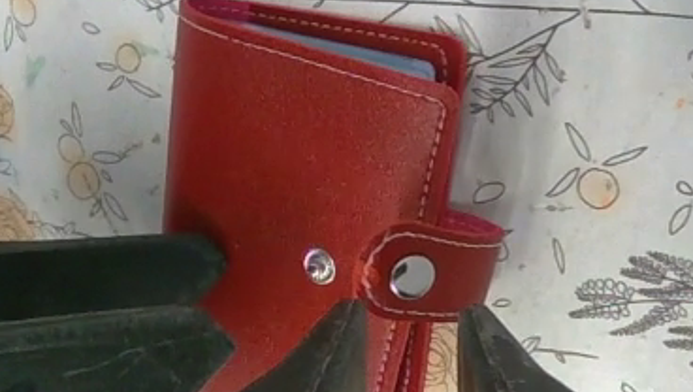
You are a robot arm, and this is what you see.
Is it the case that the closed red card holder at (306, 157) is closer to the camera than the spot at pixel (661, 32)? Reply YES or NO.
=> NO
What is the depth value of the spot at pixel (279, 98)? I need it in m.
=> 0.191m
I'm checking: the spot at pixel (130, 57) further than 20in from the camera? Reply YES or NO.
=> NO
